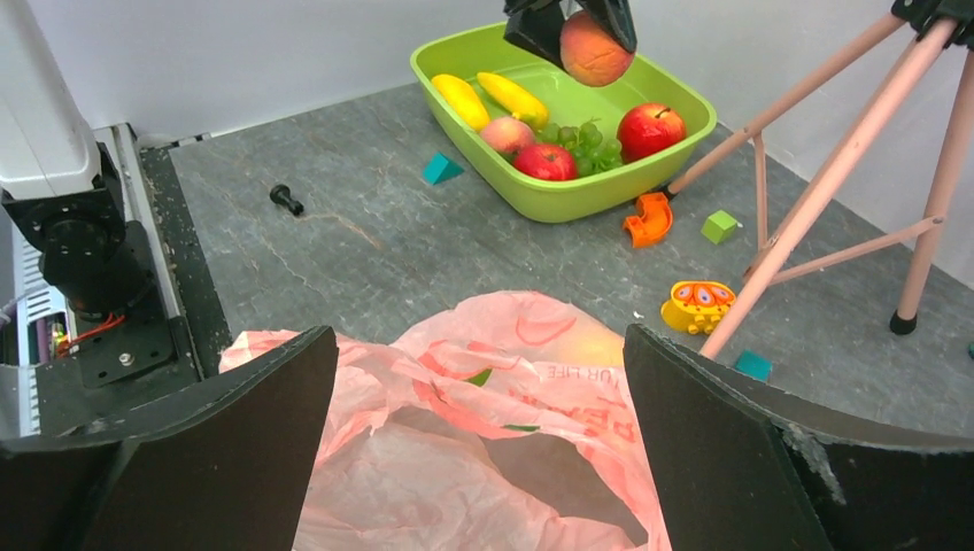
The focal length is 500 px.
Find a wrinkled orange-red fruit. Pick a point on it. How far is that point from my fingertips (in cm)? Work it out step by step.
Where the fingertips would meet: pixel (480, 334), depth ≈ 14.9 cm
Wrinkled orange-red fruit: pixel (596, 62), depth ≈ 42.8 cm
Ahead = object depth − fingertip depth = 42.8 − 14.9 = 27.9 cm
Right of the fingertips ≈ 9.8 cm
Down from the fingertips ≈ -20.3 cm
Distance = √(ahead² + right² + down²) = √(27.9² + 9.8² + (-20.3)²) = 35.9 cm
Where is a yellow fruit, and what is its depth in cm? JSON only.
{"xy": [455, 88], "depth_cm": 64.5}
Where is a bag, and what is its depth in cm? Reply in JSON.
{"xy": [481, 454], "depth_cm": 35.9}
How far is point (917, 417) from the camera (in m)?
0.44
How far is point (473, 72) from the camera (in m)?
0.72
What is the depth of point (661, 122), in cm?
56.4
